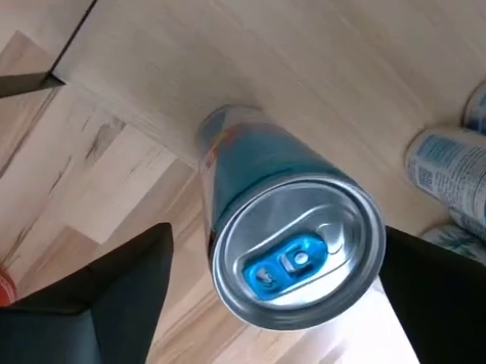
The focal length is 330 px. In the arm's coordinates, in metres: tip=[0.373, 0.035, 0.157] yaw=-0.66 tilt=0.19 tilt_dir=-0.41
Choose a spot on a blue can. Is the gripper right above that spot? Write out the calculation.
Blue can: at (294, 241)
Where the gripper would land: (282, 236)
Offset right in the picture ~ 0.000 m
Offset up in the picture ~ 0.006 m
Picture right, in the arm's axes = (cos(yaw), sin(yaw)) = (cos(-0.66), sin(-0.66)) = (0.790, -0.613)
Picture up, in the arm's axes = (-sin(yaw), cos(yaw)) = (0.613, 0.790)
Move = offset right * picture right + offset up * picture up = 0.000 * (0.790, -0.613) + 0.006 * (0.613, 0.790) = (0.004, 0.005) m
Target = tip + move = (0.373, 0.035) + (0.004, 0.005) = (0.377, 0.040) m
Length of the move = sqrt(0.004**2 + 0.005**2) = 0.006 m
Lined up (within 0.02 m)? 0.006 < 0.02, so yes
